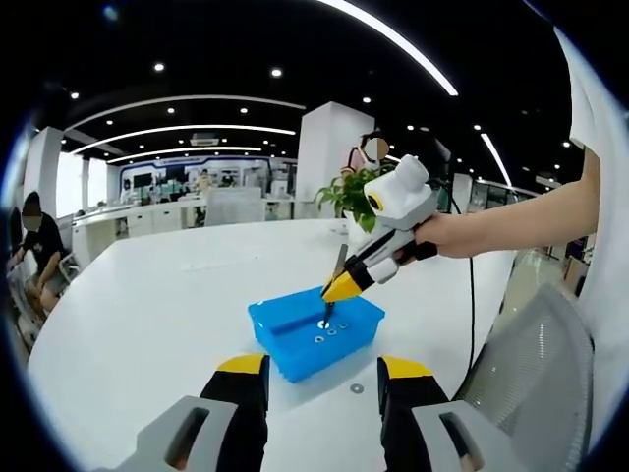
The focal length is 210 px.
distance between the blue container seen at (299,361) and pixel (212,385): 153 mm
